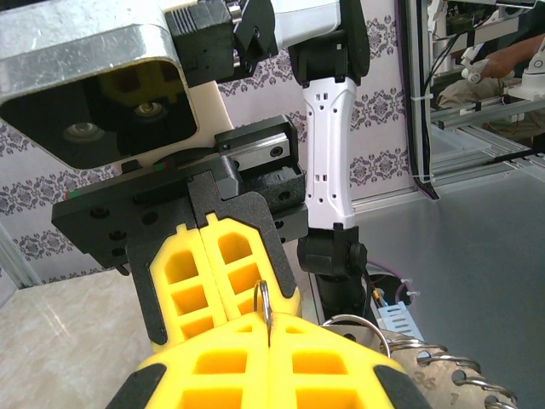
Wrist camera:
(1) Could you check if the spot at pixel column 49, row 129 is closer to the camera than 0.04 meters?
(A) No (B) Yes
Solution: A
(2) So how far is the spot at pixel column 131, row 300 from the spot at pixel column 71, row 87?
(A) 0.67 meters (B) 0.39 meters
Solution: A
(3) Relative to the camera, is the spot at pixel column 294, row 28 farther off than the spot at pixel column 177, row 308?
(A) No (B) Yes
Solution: B
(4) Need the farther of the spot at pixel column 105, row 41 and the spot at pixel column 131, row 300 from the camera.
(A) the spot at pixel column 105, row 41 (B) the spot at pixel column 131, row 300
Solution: B
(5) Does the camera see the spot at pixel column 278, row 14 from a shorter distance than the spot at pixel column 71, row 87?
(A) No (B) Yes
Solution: A
